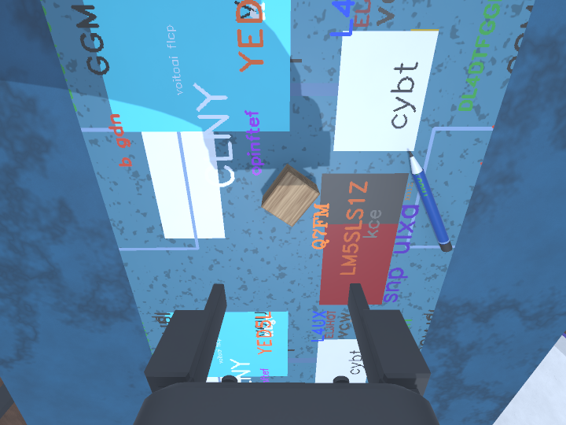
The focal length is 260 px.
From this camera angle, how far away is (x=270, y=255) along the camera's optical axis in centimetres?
28.7

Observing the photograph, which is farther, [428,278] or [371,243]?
[428,278]

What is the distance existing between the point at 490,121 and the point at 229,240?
0.873 feet

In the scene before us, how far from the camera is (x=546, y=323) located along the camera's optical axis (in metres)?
0.340

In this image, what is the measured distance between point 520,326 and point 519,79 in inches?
12.11

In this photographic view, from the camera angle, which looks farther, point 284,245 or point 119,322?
point 119,322

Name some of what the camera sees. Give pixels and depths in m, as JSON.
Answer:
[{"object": "block", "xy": [290, 195], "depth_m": 0.228}, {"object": "pen", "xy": [430, 205], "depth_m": 0.252}]

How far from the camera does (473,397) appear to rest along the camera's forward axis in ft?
1.335

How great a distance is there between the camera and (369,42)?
0.204m

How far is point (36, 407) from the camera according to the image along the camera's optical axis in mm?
404

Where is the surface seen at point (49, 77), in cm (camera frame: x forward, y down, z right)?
(21.4, -11.0, -19.1)

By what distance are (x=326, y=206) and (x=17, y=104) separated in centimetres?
28.5

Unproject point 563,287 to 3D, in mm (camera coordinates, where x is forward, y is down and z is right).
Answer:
(315, 90, 336)

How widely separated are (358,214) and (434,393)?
34.1cm

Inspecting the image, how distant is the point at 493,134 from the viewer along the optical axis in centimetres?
23.8

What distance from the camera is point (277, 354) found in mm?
355

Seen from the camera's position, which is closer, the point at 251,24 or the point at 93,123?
the point at 251,24

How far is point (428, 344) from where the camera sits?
13.95 inches
